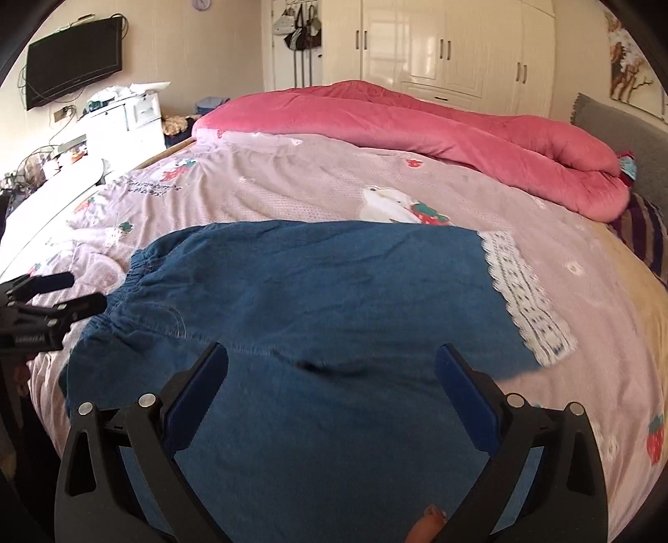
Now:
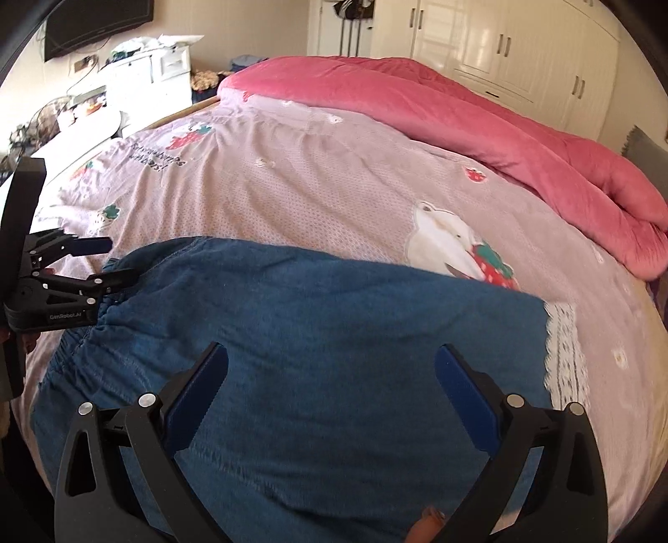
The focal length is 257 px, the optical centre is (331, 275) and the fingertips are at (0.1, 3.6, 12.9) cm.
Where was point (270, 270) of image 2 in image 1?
[263, 235]
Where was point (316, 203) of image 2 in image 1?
[289, 198]
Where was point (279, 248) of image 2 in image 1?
[267, 222]
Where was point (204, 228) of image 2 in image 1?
[209, 223]
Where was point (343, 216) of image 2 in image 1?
[311, 203]
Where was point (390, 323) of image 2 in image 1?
[350, 252]
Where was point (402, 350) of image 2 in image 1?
[363, 267]
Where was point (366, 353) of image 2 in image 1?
[337, 273]
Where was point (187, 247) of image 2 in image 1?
[201, 230]
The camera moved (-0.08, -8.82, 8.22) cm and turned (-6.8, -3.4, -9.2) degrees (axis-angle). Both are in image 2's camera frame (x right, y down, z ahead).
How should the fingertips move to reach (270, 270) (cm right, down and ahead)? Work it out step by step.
In image 1: (263, 235)
Lens distortion: small
Corrected for the turn = (263, 235) rotated by (6.8, 3.4, 9.2) degrees = (287, 194)
Disparity in y = 194 - 270 = -76 px
Pixels from centre = 194 - 275 = -81 px
Depth = (focal length * move down - pixels from centre * move ahead) / disparity = (257 * (-8.82) - (-81) * 8.22) / (-76) = (-2266.74 - (-665.82)) / (-76) = -1600.92 / (-76) = 21.1 cm
Right of the camera = (x - centre x) * depth / focal length = (270 - 331) * 21.1 / 257 = -5.0 cm
Down from the camera = (y - centre y) * depth / focal length = (270 - 275) * 21.1 / 257 = -0.4 cm
From the fingertips = (right, down, depth) - fingertips = (-5.0, -0.4, 21.1) - (0.1, 3.6, 12.9) = (-5.1, -4.0, 8.2) cm
Between the fingers? no
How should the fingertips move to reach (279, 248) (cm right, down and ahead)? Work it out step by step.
In image 1: (267, 222)
Lens distortion: small
Corrected for the turn = (267, 222) rotated by (6.8, 3.4, 9.2) degrees = (293, 182)
Disparity in y = 182 - 248 = -66 px
Pixels from centre = 182 - 275 = -93 px
Depth = (focal length * move down - pixels from centre * move ahead) / disparity = (257 * (-8.82) - (-93) * 8.22) / (-66) = (-2266.74 - (-764.46)) / (-66) = -1502.28 / (-66) = 22.8 cm
Right of the camera = (x - centre x) * depth / focal length = (279 - 331) * 22.8 / 257 = -4.6 cm
Down from the camera = (y - centre y) * depth / focal length = (248 - 275) * 22.8 / 257 = -2.4 cm
From the fingertips = (right, down, depth) - fingertips = (-4.6, -2.4, 22.8) - (0.1, 3.6, 12.9) = (-4.7, -6.0, 9.9) cm
Between the fingers? no
